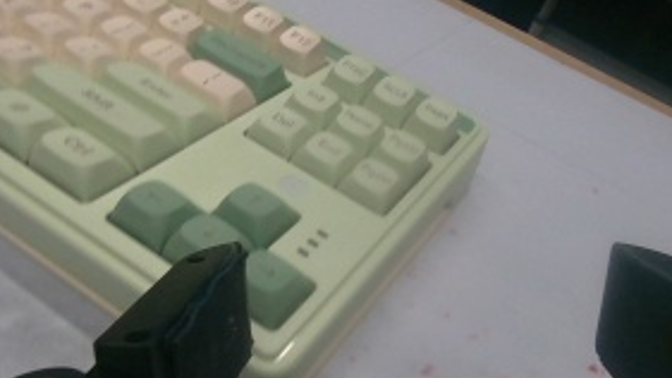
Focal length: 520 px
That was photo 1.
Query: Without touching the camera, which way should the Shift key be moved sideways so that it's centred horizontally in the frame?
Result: right
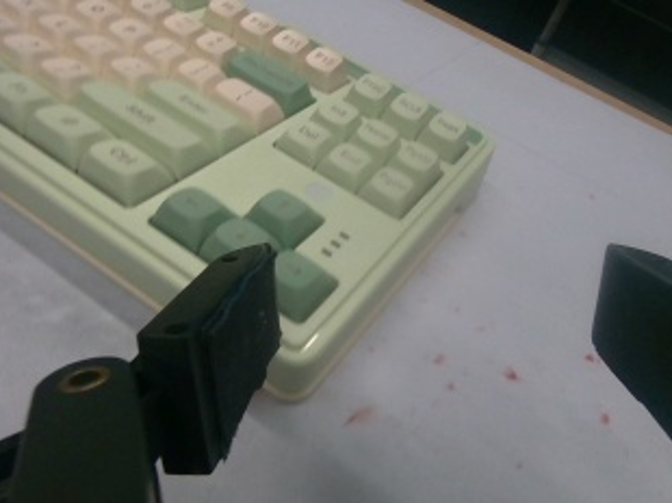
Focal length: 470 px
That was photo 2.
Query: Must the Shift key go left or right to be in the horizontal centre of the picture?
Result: right
